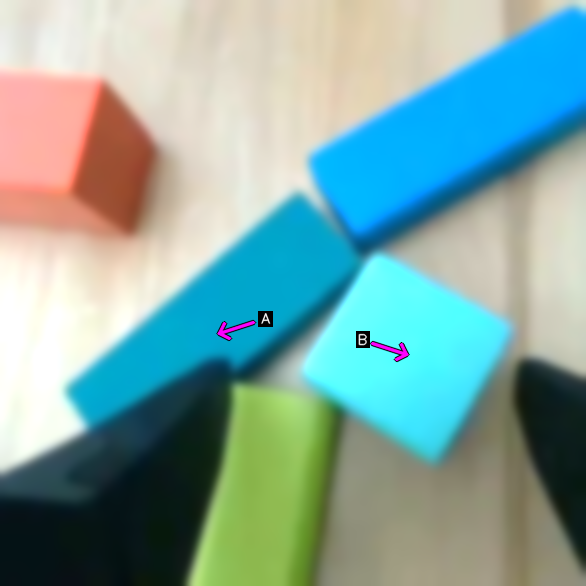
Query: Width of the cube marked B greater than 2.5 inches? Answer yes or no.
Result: no
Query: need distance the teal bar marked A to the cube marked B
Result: about 1.8 inches
